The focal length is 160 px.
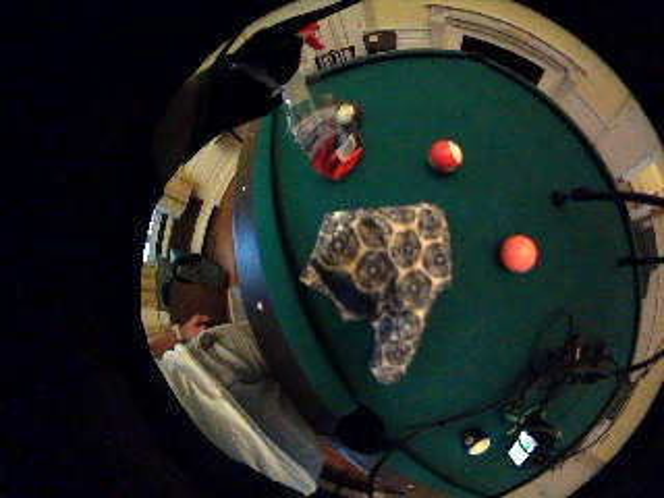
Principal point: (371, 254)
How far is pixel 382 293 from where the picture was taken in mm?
162

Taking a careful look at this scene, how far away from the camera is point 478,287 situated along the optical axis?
0.210 m

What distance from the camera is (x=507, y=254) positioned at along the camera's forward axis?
0.587 feet

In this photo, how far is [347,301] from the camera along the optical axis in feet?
0.523

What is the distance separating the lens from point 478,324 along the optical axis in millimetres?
202

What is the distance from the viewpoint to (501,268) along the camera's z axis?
0.207 m

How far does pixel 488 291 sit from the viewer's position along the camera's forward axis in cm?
20.6
